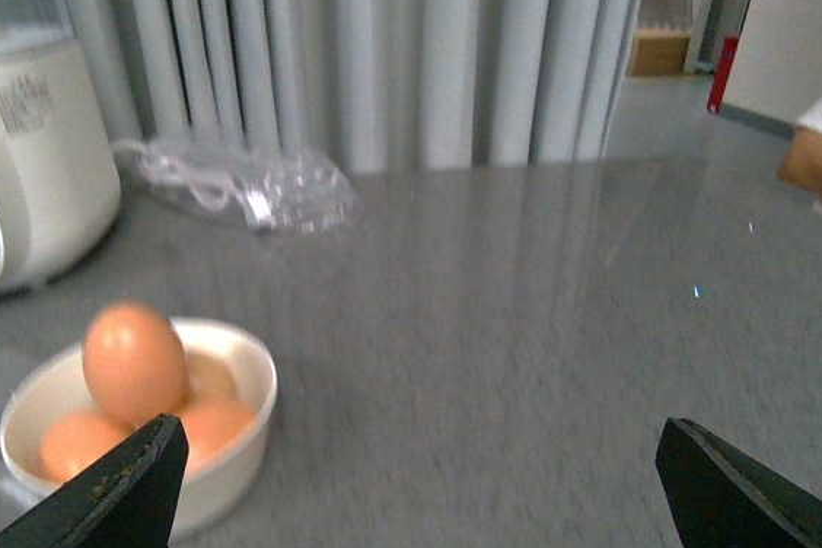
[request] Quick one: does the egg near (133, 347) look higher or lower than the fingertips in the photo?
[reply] Higher.
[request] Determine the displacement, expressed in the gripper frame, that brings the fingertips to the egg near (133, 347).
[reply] Left 0.119 meters, down 0.086 meters, forward 0.151 meters.
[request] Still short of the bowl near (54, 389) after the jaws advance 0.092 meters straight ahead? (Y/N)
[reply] Y.
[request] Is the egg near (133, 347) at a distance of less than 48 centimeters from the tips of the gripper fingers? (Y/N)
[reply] Y.
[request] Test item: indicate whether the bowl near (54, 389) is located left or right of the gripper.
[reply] Left.
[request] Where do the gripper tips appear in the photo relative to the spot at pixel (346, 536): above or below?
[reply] Above.
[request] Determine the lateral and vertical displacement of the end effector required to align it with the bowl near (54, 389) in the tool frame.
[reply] Left 0.174 meters, down 0.124 meters.
